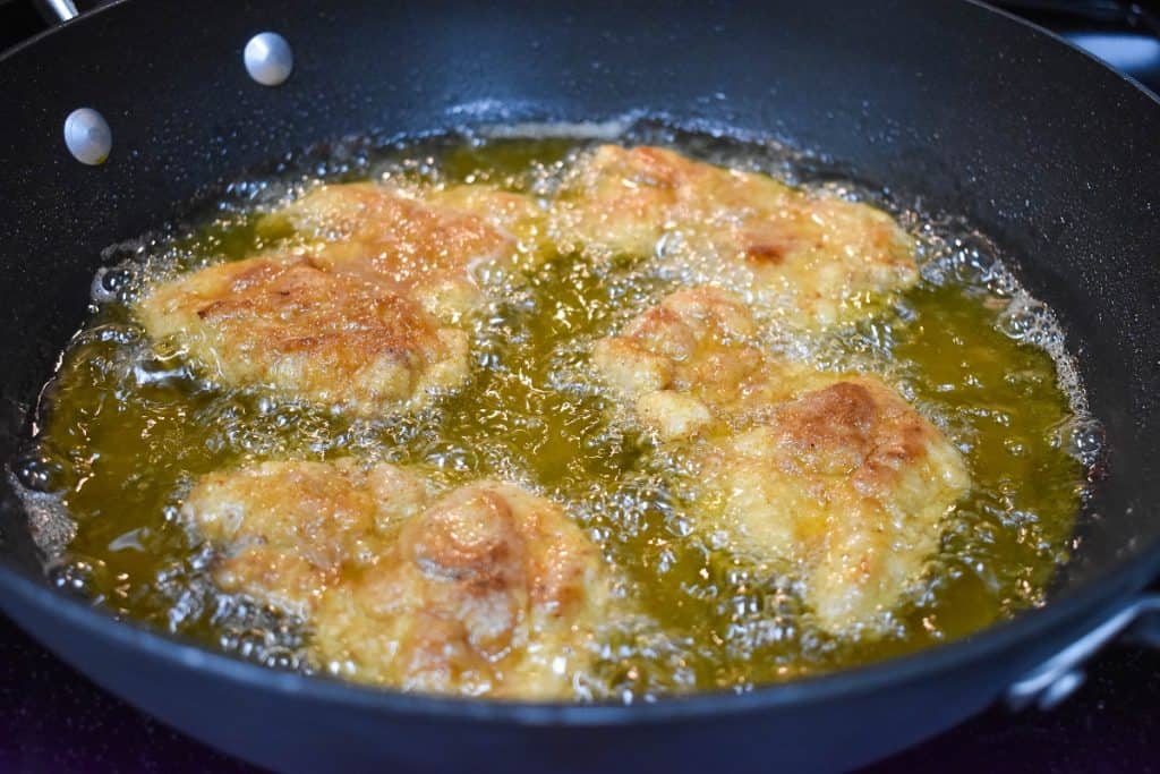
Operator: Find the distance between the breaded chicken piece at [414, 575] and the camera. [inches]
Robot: about 15.5 inches
